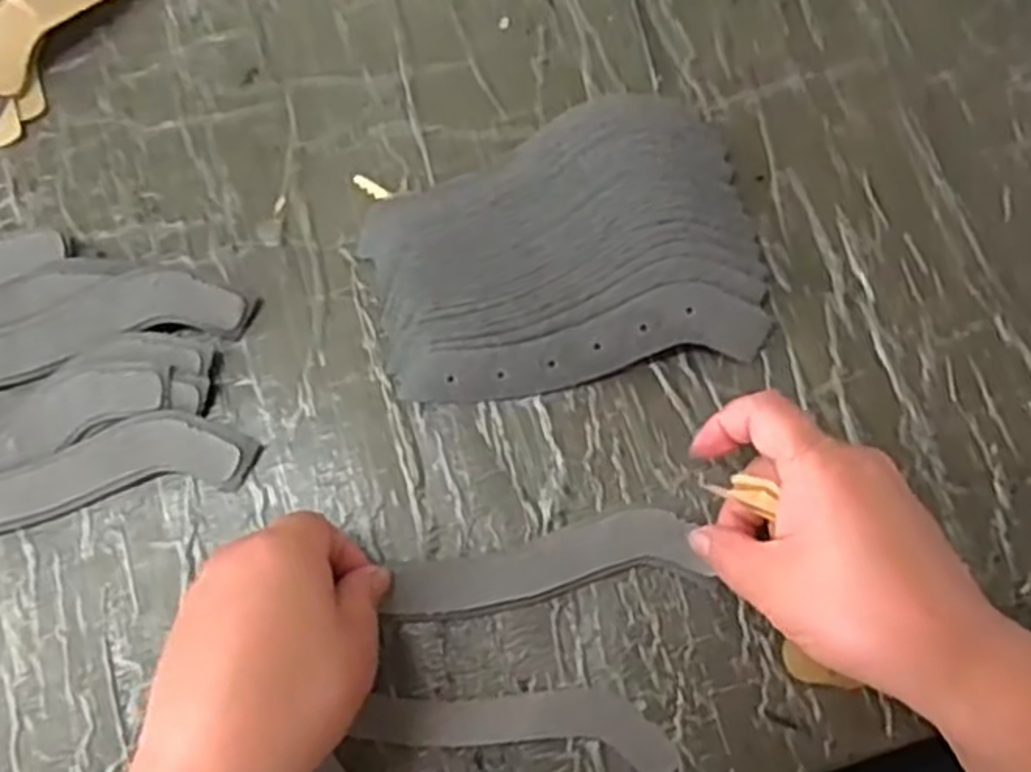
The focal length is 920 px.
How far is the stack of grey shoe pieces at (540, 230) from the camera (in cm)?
43.2
